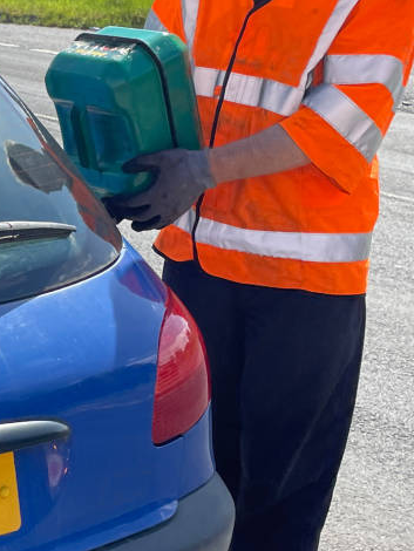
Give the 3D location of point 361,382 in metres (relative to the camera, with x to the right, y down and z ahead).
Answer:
(0.62, 0.43, 4.59)

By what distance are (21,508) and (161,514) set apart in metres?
0.30

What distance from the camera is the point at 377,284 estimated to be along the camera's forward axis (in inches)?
230

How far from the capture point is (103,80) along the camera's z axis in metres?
2.34

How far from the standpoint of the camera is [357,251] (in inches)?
105

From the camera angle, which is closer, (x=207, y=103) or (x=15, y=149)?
(x=15, y=149)

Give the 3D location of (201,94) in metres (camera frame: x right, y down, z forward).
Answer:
(-0.01, -0.42, 2.61)

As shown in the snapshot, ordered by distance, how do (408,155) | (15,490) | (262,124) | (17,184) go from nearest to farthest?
(15,490)
(17,184)
(262,124)
(408,155)

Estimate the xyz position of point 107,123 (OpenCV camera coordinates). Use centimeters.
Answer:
(-21, -33, 244)

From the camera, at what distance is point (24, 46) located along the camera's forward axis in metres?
15.0

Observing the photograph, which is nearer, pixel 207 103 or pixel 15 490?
pixel 15 490

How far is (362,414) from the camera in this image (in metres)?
4.31

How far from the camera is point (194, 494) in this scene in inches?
83.0

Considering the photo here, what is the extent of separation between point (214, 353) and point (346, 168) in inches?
23.3

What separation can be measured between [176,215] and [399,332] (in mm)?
2872

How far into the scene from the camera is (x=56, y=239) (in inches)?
82.2

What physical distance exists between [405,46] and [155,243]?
2.88ft

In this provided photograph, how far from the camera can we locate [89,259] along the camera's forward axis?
6.98ft

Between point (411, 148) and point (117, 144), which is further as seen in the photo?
point (411, 148)

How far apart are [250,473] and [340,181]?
769mm

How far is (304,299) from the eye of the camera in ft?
8.69

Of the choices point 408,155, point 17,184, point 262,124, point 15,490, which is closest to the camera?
point 15,490

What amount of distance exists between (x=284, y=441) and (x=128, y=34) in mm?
1027
